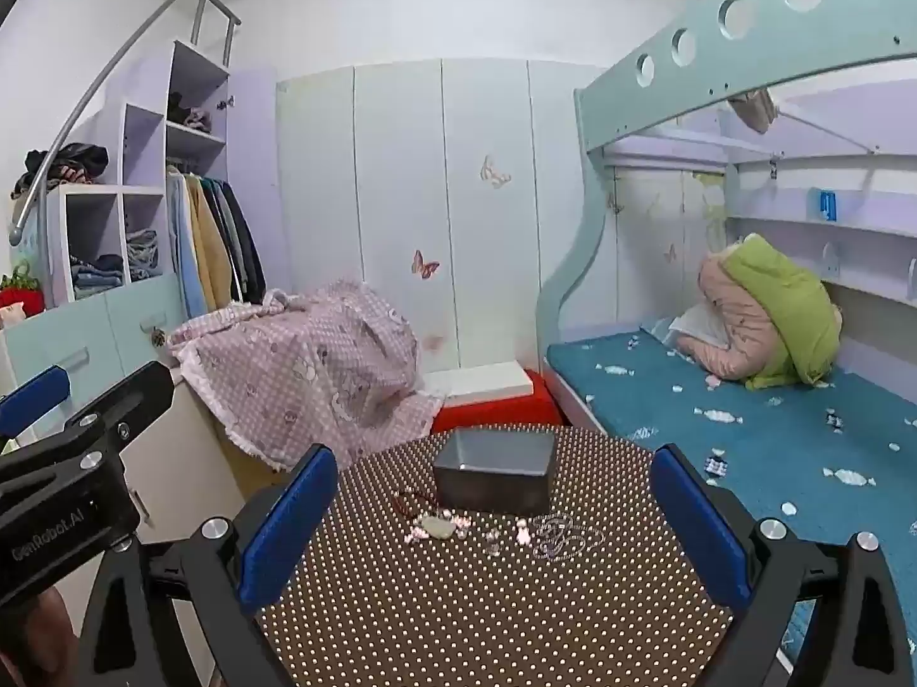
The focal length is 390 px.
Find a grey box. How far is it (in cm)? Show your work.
Location: (485, 469)
Edges: (434, 469), (555, 474)
Size in pixels = √((555 − 434)² + (474 − 469)²) = 121 px
Actual size ≈ 14.4 cm
Depth = focal length × actual size ÷ size in pixels = 390 × 14.4 ÷ 121 = 46.4 cm
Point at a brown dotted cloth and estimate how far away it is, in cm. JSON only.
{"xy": [449, 644], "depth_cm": 27.2}
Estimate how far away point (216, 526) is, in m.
0.062
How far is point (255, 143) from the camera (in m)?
1.325
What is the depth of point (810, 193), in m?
1.177
